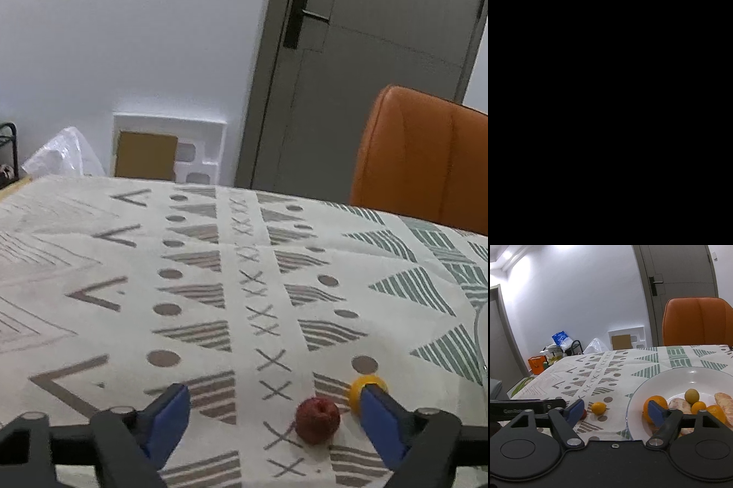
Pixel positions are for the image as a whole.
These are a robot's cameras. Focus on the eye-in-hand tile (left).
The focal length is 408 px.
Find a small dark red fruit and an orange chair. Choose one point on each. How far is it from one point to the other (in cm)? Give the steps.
Small dark red fruit: pixel (316, 419), depth ≈ 20.0 cm
Orange chair: pixel (450, 171), depth ≈ 74.2 cm
Offset across the image ≈ 45.4 cm
Depth offset = 74.2 - 20.0 = 54.2 cm
Distance = √(offset across the image² + depth offset²) = √(45.4² + 54.2²) = 70.7 cm
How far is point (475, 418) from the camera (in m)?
0.232
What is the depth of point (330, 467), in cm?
19.4
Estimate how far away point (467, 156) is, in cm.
72.9
